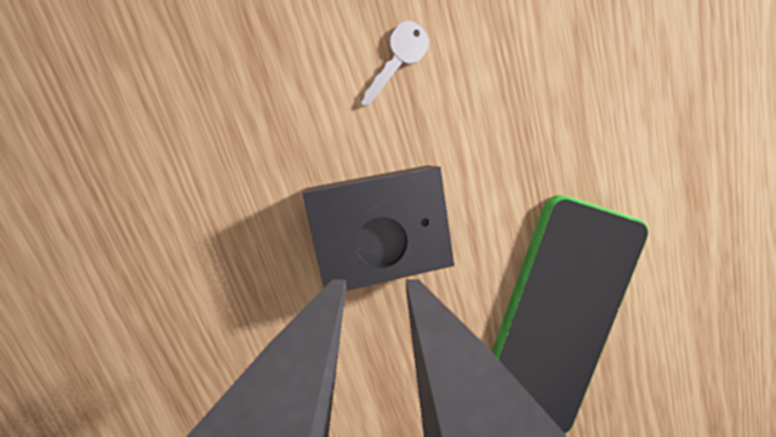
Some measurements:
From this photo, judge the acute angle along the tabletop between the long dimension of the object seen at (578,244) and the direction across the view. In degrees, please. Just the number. 73
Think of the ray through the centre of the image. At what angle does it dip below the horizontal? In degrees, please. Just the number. 76
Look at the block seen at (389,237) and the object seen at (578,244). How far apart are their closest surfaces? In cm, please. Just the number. 5
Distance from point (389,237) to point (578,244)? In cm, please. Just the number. 12
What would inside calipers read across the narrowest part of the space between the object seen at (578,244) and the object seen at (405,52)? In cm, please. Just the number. 11
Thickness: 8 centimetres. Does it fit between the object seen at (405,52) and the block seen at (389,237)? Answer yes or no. no
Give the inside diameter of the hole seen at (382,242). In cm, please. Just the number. 3
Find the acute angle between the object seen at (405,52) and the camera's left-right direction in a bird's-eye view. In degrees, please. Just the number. 52
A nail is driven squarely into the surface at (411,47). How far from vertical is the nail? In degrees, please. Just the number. 0
